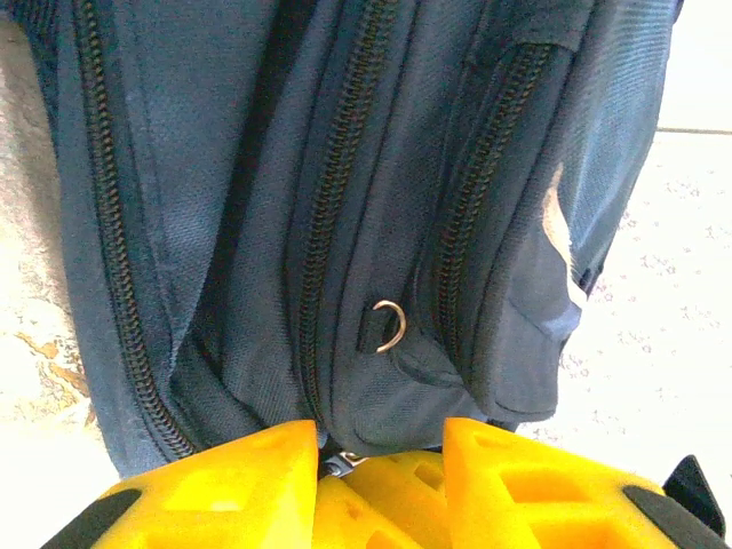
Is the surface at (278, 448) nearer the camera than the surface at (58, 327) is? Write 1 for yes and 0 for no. 1
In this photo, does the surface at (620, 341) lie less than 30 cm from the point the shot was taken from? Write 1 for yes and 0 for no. 0
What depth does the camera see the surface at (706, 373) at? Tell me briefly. Around 57.7 cm.
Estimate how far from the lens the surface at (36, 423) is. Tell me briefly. 13.8 cm from the camera.
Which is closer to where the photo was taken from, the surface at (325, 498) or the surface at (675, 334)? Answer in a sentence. The surface at (325, 498) is closer.
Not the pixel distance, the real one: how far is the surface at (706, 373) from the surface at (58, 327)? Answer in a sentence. It's about 70.6 cm.
